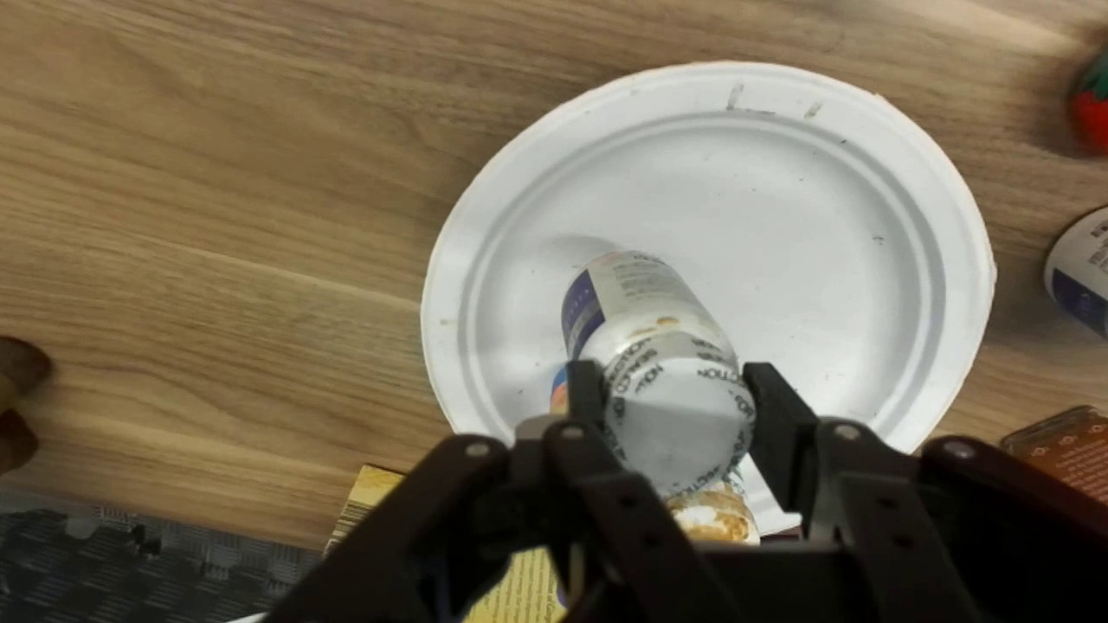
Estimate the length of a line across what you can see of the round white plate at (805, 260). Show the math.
True span: about 20.2 cm
Edges: (434, 246), (993, 261)
Span in pixels = sqrt((993 - 434)^2 + (261 - 246)^2) = 559 px
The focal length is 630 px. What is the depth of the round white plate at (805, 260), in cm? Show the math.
Distance from the camera = focal length * true span / span in pixels = 630 * 20.2 / 559 = 22.8 cm
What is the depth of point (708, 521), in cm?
21.9
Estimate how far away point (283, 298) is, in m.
0.27
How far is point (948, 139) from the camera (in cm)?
22.8
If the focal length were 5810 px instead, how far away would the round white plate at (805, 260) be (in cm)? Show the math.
Distance from the camera = focal length * true span / span in pixels = 5810 * 20.2 / 559 = 209.9 cm
